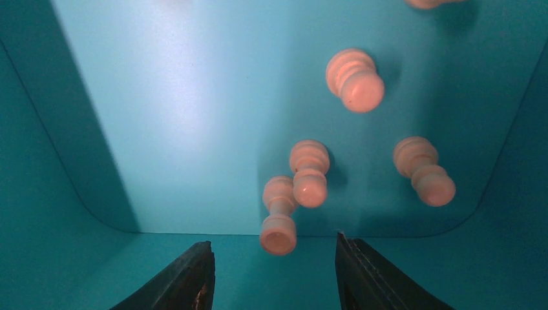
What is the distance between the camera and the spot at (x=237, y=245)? Close to 133 millimetres.
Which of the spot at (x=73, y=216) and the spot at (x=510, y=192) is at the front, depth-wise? The spot at (x=510, y=192), I think.
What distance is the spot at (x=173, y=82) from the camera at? The depth is 103 millimetres.
